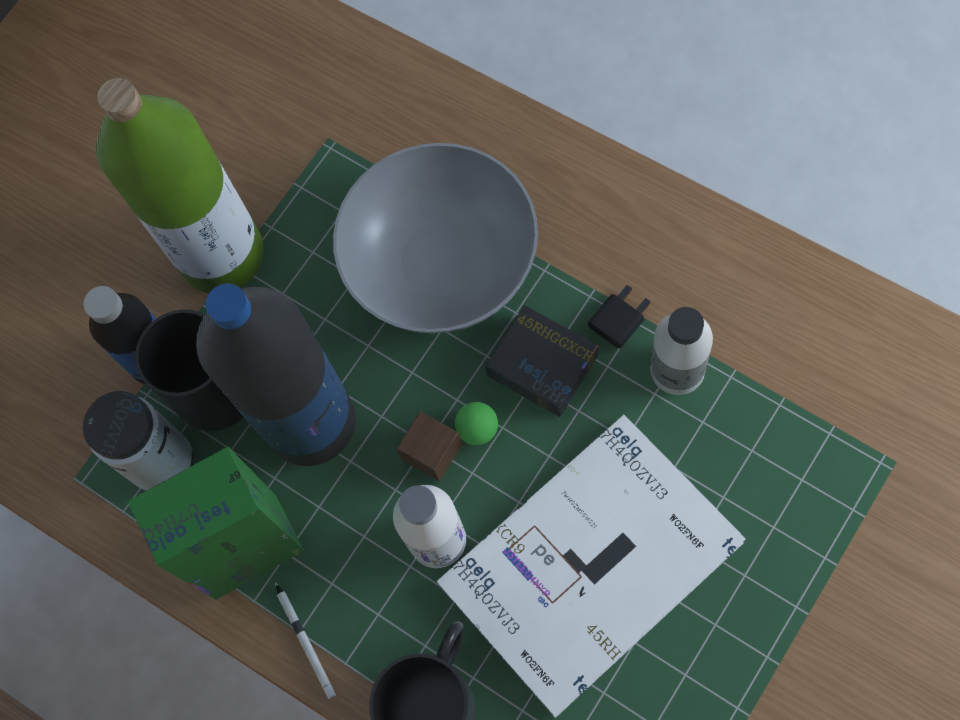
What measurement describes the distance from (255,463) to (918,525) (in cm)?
60.8

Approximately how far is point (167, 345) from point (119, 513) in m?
0.166

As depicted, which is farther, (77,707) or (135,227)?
(77,707)

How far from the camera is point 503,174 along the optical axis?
4.247ft

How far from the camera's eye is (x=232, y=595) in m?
1.238

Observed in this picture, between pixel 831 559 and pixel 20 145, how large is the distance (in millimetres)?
909

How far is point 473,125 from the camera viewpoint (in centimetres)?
137.4

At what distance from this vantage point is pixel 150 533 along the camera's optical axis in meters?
1.077

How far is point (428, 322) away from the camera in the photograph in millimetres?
1283

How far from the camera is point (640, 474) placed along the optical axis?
1.223 meters

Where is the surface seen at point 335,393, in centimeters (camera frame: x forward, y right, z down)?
(118.2, -12.6, 2.9)

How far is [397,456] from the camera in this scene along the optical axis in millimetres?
1267

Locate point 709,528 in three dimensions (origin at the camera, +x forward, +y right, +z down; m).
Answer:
(1.203, 0.204, 0.150)

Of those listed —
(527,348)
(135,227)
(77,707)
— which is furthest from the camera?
(77,707)

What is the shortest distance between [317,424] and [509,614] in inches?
9.35

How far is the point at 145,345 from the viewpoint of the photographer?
1.212 metres

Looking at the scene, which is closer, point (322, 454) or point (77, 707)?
point (322, 454)
